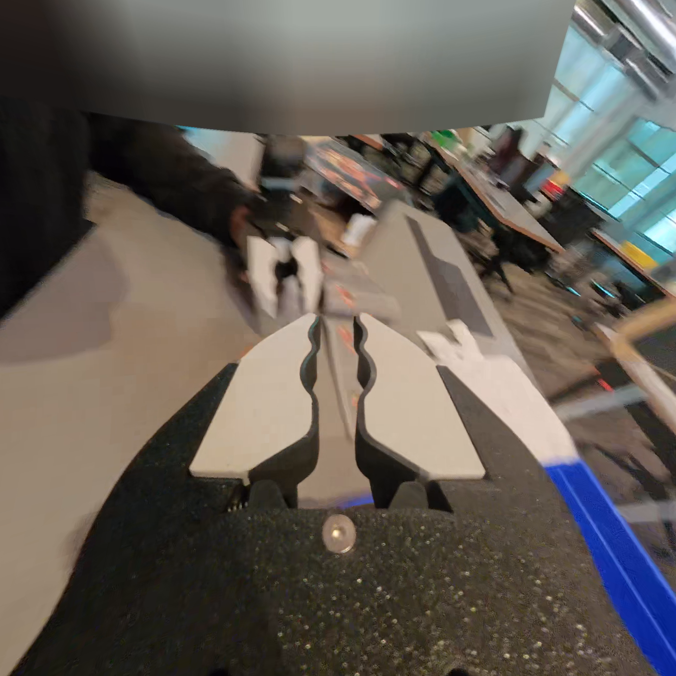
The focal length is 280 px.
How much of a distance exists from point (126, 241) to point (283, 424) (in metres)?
0.403

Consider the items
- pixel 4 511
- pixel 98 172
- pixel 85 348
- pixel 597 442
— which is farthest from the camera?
pixel 597 442

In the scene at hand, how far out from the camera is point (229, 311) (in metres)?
0.354

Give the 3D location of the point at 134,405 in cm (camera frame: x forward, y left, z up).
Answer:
(24.9, 17.8, -5.9)

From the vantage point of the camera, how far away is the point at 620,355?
414mm

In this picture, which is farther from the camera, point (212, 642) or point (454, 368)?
point (454, 368)

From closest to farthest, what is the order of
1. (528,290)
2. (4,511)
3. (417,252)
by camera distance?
(4,511), (417,252), (528,290)

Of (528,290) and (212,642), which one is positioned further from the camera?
(528,290)

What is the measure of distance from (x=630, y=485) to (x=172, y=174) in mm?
2915

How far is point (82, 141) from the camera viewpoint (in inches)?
11.63

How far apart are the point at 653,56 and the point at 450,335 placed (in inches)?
294.11

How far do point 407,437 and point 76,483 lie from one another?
0.257 meters

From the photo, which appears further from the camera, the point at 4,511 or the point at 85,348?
the point at 85,348

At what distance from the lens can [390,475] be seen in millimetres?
69

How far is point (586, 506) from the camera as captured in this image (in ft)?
0.947

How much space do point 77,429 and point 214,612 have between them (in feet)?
0.859

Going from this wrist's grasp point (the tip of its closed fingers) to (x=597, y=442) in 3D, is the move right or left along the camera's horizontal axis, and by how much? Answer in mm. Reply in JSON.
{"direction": "right", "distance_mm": 1879}

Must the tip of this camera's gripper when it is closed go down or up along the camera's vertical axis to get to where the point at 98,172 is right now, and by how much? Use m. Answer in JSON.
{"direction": "up", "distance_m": 0.222}

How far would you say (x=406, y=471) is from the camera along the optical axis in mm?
65

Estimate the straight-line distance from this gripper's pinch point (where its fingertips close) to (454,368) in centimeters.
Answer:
36.6

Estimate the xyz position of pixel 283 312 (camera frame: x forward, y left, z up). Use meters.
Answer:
(0.392, 0.075, 0.035)

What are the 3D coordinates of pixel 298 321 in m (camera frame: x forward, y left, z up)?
(0.119, 0.016, 0.007)

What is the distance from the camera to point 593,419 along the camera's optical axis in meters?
2.242

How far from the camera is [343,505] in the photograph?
0.266m

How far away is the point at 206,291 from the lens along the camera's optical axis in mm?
359

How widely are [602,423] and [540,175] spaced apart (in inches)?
94.67

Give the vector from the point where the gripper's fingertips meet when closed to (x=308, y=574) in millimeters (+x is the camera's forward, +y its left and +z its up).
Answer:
(-99, 4, -47)
